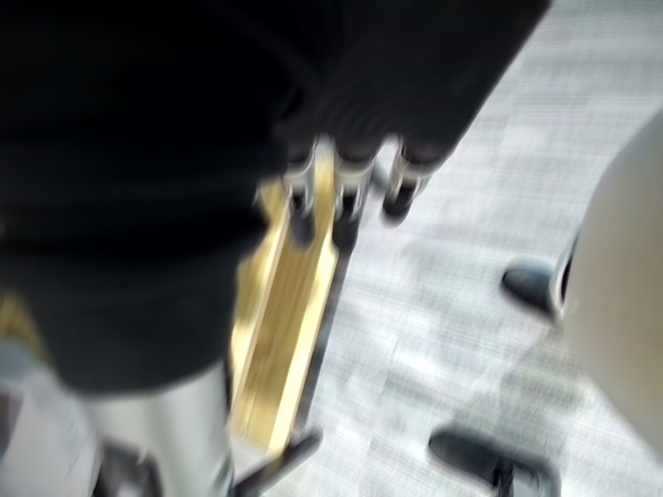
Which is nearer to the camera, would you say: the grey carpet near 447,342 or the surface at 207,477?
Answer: The surface at 207,477
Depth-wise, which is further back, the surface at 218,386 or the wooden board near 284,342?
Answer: The wooden board near 284,342
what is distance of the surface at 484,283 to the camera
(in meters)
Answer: 0.527 m
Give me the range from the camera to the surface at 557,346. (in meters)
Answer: 0.471 m
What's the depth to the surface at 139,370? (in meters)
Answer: 0.049 m
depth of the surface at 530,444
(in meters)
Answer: 0.471 m
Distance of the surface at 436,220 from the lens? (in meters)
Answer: 0.576 m
